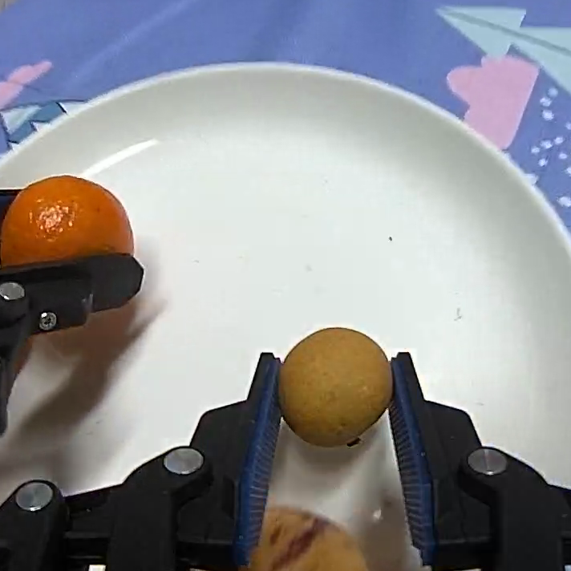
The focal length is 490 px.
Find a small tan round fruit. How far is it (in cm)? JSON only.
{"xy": [334, 394], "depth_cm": 10.5}
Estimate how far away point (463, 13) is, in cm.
30.8
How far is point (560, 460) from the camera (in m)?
0.12
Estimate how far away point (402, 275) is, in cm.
17.6
